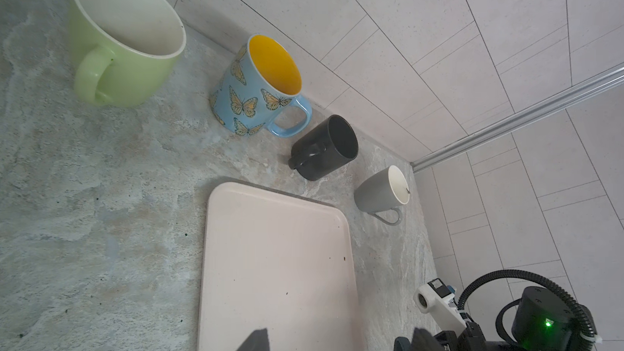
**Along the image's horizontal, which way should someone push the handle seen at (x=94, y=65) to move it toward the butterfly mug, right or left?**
right

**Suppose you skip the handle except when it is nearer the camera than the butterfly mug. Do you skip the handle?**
no

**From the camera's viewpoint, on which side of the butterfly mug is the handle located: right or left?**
left

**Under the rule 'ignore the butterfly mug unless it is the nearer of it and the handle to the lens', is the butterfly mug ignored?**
yes

